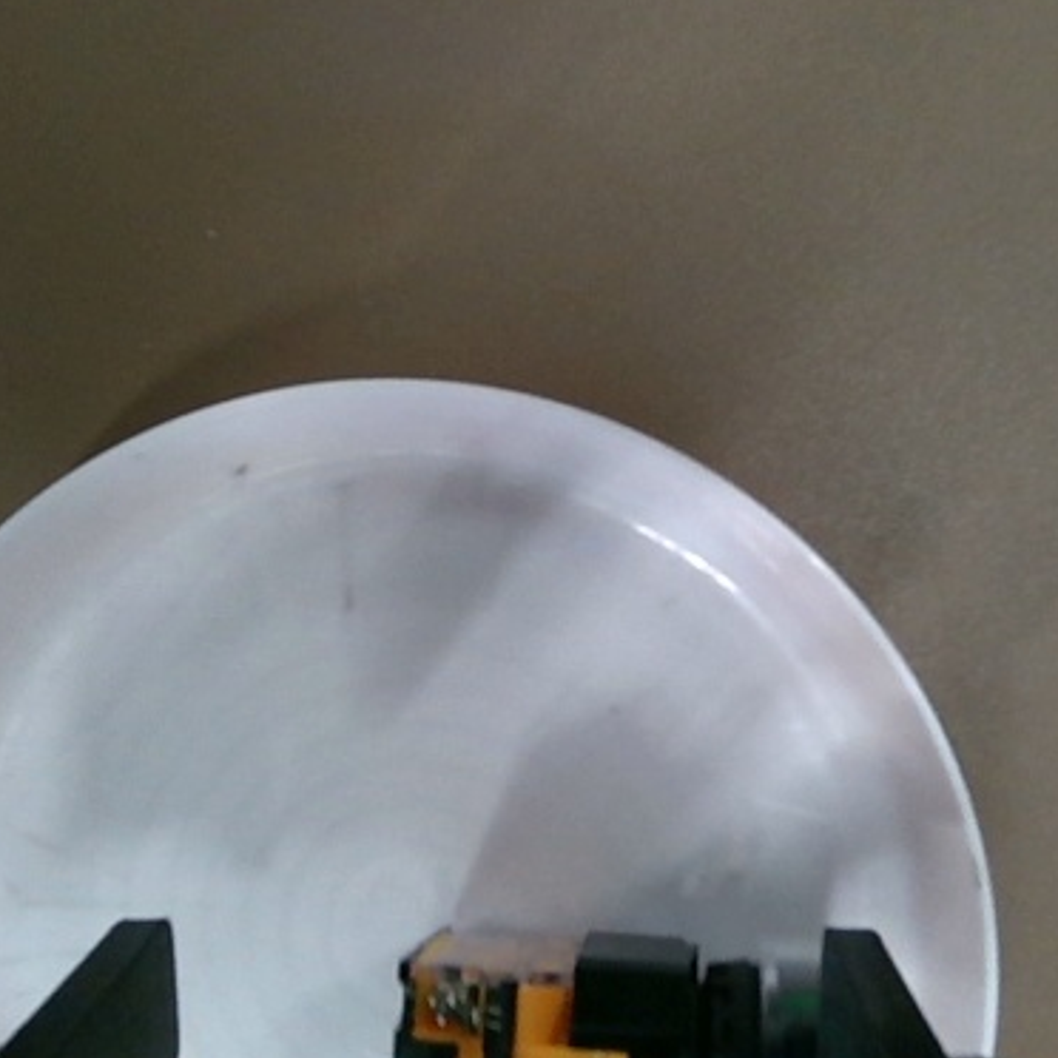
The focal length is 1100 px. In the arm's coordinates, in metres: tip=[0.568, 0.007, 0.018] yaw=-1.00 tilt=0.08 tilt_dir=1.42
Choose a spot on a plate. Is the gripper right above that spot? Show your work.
Plate: pixel (351, 666)
Going straight down, the gripper lands at: (508, 956)
Gap right in the image ≈ -0.027 m
Gap up in the image ≈ 0.041 m
Image right, in the arm's axes = (cos(yaw), sin(yaw)) = (cos(-1.00), sin(-1.00)) = (0.540, -0.841)
Image up, in the arm's axes = (-sin(yaw), cos(yaw)) = (0.841, 0.540)
Move = gap right * image right + gap up * image up = -0.027 * (0.540, -0.841) + 0.041 * (0.841, 0.540) = (0.020, 0.045) m
Target = tip + move = (0.568, 0.007) + (0.020, 0.045) = (0.588, 0.052) m
Length of the move = sqrt(0.020^2 + 0.045^2) = 0.049 m
Lined up (within 0.02 m)? 0.049 >= 0.02, so no
